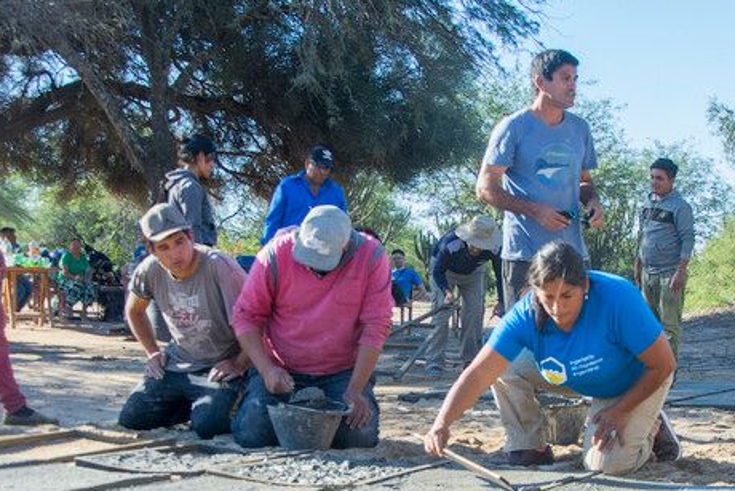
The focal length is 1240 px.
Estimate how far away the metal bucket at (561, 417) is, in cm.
513.7
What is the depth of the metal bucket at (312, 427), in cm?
499.6
